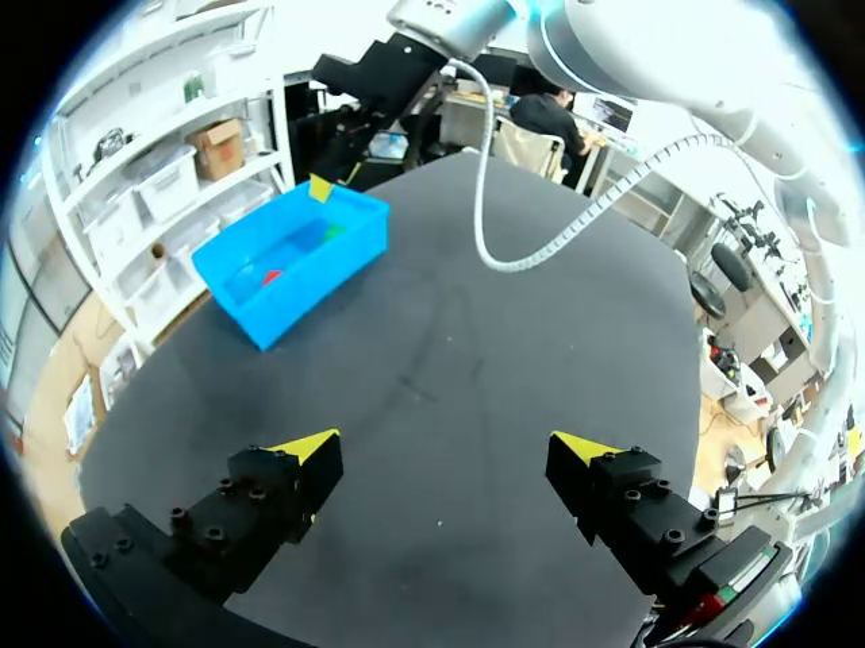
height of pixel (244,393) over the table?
0 centimetres
